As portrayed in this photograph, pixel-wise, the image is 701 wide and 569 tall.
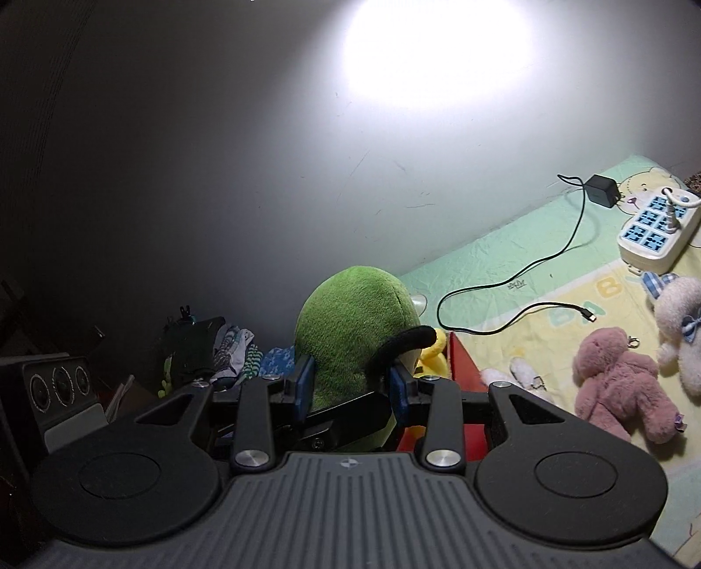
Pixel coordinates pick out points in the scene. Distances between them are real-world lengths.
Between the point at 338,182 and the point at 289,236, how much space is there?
197 mm

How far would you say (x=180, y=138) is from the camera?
0.690m

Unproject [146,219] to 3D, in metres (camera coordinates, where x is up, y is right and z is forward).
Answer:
(0.201, -0.644, 0.870)

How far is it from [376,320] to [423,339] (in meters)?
0.022

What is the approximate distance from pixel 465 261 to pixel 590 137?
0.394m

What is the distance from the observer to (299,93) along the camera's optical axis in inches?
22.82

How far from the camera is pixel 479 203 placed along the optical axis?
0.636 m

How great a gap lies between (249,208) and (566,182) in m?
0.737

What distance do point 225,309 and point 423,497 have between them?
106.4 centimetres

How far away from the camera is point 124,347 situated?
141.4cm

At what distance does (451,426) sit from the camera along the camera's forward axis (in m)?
0.068

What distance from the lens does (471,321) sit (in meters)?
0.509

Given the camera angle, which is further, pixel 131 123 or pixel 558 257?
pixel 131 123

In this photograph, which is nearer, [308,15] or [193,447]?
[193,447]

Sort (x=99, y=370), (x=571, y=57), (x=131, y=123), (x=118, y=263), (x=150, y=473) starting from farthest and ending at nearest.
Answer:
(x=99, y=370) > (x=118, y=263) > (x=131, y=123) > (x=571, y=57) > (x=150, y=473)

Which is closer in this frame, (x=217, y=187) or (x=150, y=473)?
(x=150, y=473)

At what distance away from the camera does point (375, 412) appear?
12.4cm

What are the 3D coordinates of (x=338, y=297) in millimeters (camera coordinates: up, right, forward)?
(-6, -5, 144)

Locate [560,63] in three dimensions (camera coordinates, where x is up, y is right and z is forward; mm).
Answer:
(420, 400, 417)

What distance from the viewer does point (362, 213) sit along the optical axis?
0.717 metres

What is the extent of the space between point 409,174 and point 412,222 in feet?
0.362

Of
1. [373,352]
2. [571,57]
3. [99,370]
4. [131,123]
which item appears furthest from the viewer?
[99,370]

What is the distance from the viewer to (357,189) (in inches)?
26.94
